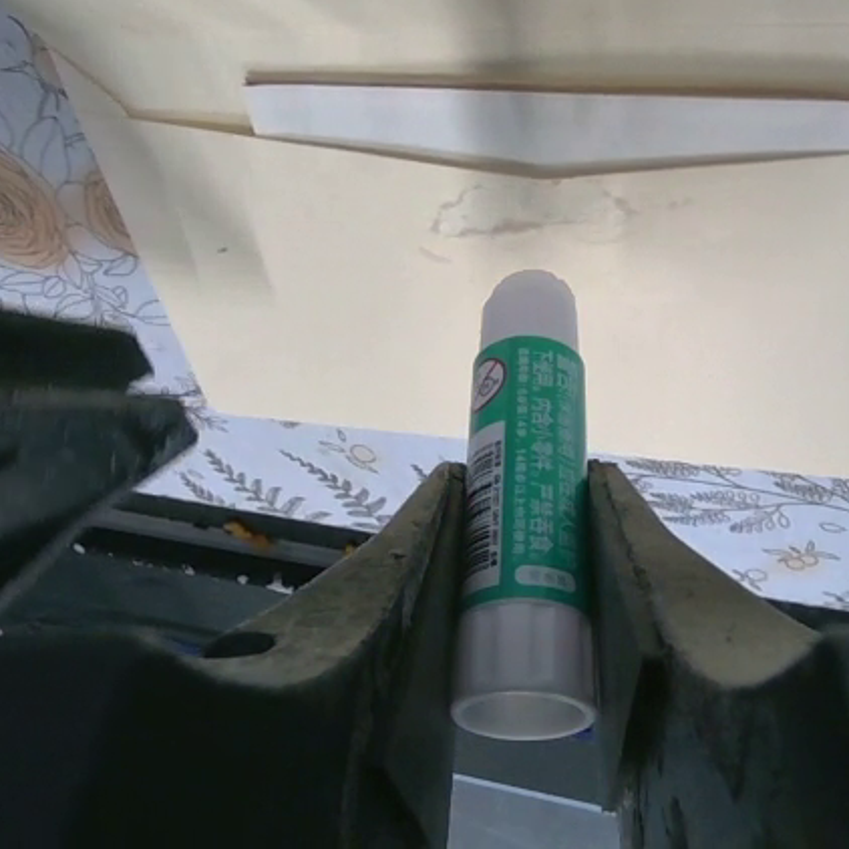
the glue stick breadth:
1.7 centimetres.
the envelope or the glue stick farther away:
The envelope.
